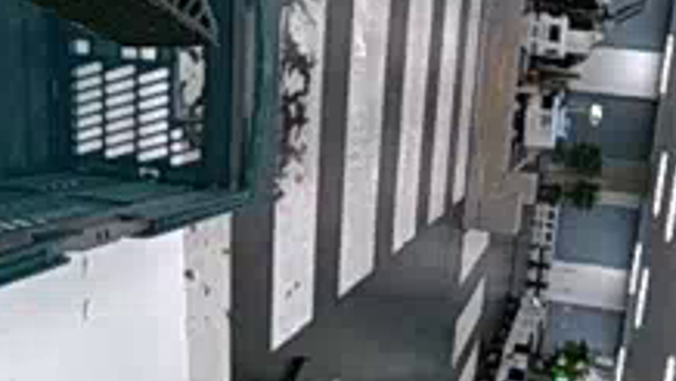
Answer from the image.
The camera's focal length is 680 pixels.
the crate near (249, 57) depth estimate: 1.6 ft
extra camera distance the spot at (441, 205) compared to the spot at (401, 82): 5.2 ft
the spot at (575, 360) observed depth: 34.0 ft
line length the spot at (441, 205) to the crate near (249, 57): 17.1 ft
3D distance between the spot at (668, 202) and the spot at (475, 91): 18.9 ft
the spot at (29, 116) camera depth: 1.7 ft
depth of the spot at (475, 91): 21.1 ft
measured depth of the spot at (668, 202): 33.9 ft
